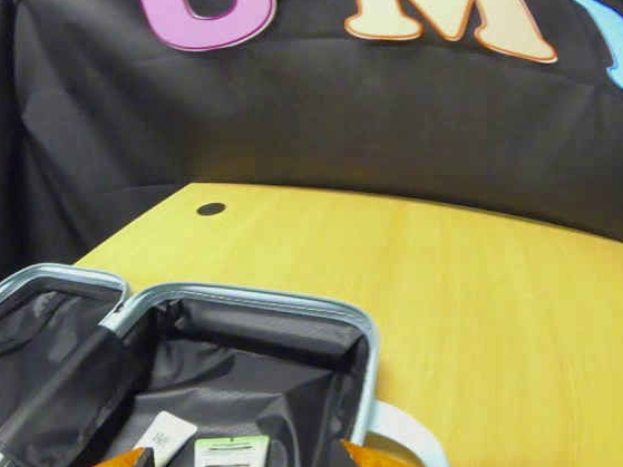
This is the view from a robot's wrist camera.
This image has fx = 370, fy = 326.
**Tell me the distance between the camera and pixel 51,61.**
0.585 meters

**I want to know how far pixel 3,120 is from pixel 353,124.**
0.774 meters

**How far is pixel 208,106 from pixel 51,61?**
0.436 meters

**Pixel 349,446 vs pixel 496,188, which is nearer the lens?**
pixel 349,446

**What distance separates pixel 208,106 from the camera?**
0.638 meters

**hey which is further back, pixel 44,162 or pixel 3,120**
pixel 44,162

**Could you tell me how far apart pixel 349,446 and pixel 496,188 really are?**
0.626 meters

